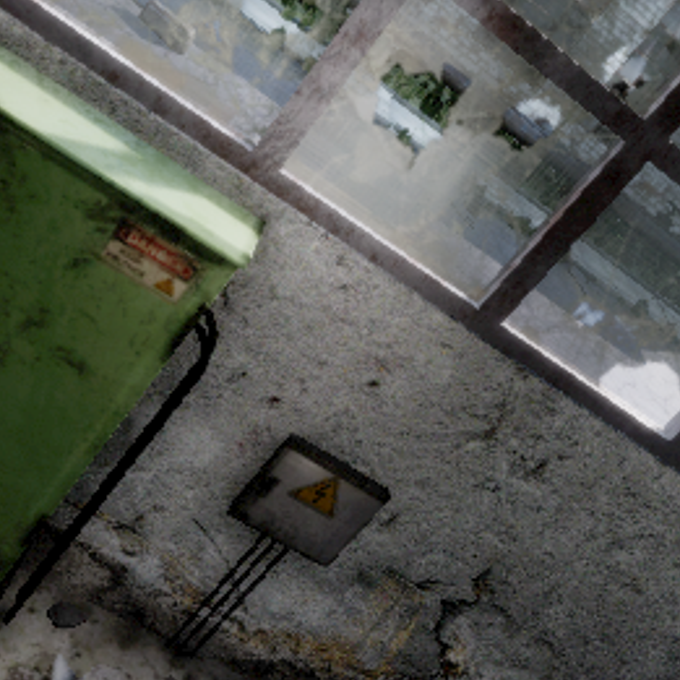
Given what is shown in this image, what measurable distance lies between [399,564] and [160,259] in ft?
7.61

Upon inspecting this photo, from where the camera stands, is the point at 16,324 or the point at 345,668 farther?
the point at 345,668

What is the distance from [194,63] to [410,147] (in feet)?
19.5

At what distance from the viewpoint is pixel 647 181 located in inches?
1074

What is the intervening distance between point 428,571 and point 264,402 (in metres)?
1.41

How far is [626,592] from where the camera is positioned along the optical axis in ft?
15.8

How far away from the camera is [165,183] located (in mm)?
3526

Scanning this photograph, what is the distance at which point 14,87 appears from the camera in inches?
132

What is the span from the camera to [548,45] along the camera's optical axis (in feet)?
11.1

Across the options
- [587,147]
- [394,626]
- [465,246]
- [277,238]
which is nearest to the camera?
[277,238]

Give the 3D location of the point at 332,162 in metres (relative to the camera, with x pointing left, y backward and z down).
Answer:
(0.07, -13.61, -2.96)

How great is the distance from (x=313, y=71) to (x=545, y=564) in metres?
2.99

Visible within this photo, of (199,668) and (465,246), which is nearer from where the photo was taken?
(199,668)

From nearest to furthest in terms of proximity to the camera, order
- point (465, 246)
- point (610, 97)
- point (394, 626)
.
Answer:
1. point (610, 97)
2. point (394, 626)
3. point (465, 246)

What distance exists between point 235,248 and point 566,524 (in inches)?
96.4

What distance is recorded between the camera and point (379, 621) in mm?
5032

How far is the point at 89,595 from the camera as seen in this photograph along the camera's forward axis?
5056mm

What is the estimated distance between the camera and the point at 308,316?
408cm

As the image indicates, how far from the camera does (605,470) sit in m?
4.40

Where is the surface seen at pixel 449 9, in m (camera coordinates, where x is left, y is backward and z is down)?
(-3.49, -25.10, -10.50)

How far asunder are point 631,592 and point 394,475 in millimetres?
1605

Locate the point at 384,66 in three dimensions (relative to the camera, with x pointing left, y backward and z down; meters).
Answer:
(-1.17, -20.39, -6.94)
